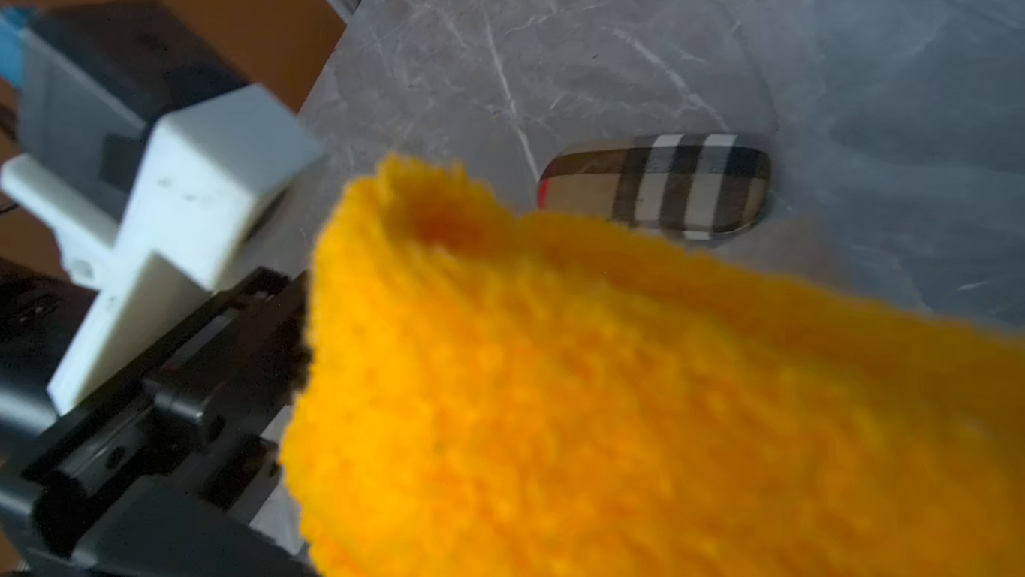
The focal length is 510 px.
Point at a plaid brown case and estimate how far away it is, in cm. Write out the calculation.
Location: (688, 184)
Edges: (539, 186), (767, 186)
Size in the image = 767 − 539 = 228 px
Real size ≈ 15.6 cm
Depth = focal length × real size / size in the image = 510 × 15.6 / 228 = 34.9 cm
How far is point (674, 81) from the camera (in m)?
0.40
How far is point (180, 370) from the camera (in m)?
0.15
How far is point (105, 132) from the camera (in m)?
0.10
